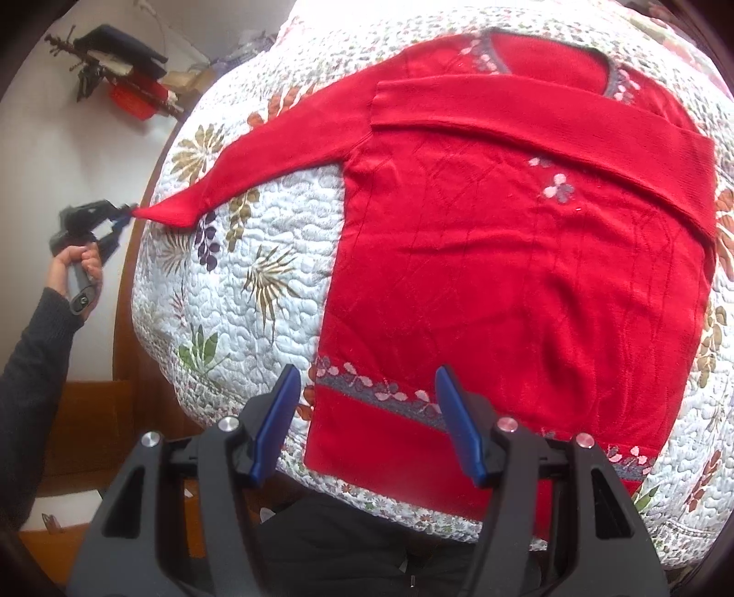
point-to-point distance the surface at <334, 321>–the surface at <339, 259> (inches)	2.5
point-to-point distance the surface at <564, 158>–the surface at <331, 158> (inches)	9.9
point-to-point distance the surface at <186, 135>–the surface at <242, 390> (inches)	19.9
depth of the surface at <331, 158> (inches)	11.6
the surface at <339, 259> z-depth (inches)	11.2
closest between the surface at <242, 390> and the surface at <178, 105>	surface at <242, 390>
the surface at <334, 321> observed depth (inches)	11.2
